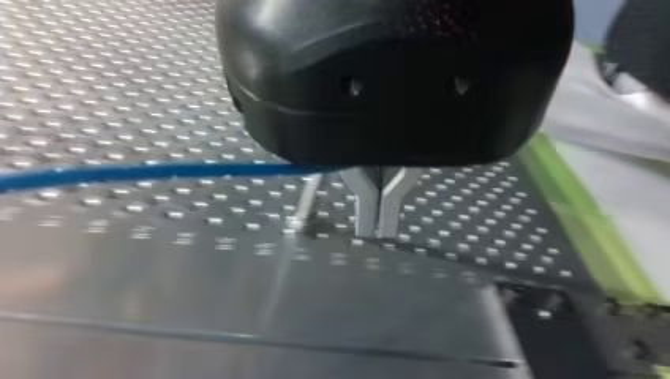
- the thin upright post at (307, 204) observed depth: 26 centimetres.
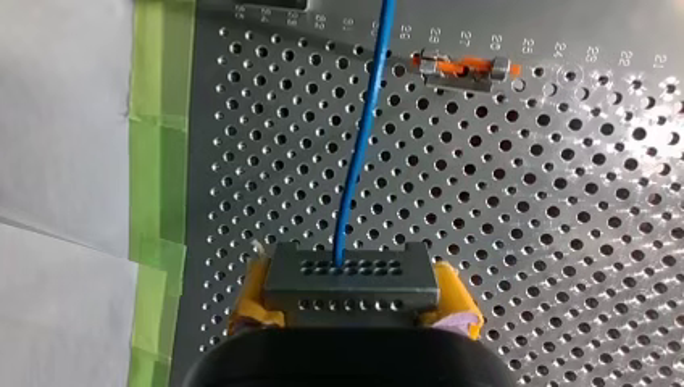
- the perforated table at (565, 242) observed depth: 34 centimetres.
